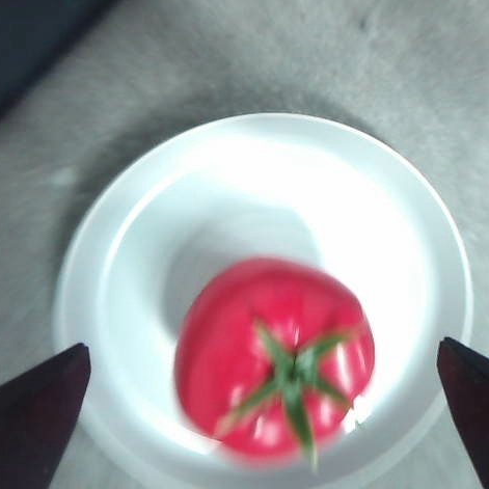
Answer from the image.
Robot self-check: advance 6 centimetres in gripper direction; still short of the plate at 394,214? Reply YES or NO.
YES

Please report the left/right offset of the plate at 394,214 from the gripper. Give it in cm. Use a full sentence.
In the left-right direction, the plate at 394,214 is displaced from the claw by 5.6 centimetres to the right.

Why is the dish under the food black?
It isn't black; it's white.

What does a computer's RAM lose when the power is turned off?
The data stored in it.

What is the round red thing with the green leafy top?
It is a tomato.

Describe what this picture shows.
A red tomato with a green stem sits on a round white plate on a grey surface, with dark gripper fingers at the left and right edges.

